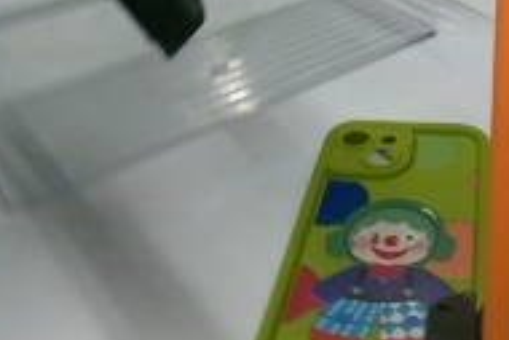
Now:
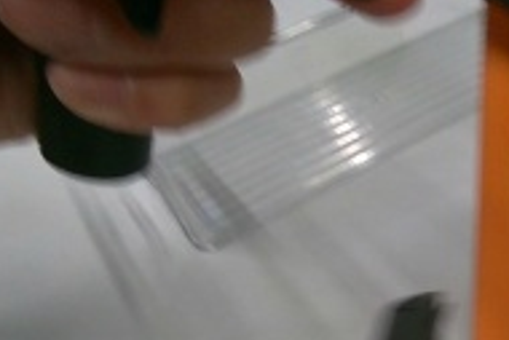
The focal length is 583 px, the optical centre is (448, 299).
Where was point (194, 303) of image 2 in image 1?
out of view
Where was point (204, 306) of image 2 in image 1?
[1, 267]
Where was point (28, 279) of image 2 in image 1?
out of view
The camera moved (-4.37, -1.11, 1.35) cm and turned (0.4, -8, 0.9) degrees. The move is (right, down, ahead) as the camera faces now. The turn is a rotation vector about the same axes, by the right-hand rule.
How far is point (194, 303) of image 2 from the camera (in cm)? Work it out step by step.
Same point in image 1: out of view, so can't triangulate
Depth ≈ 23.7 cm
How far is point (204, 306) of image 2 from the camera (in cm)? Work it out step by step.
Same point in image 1: (1, 267)
Lens distortion: too large to triangulate
Depth ≈ 23.5 cm
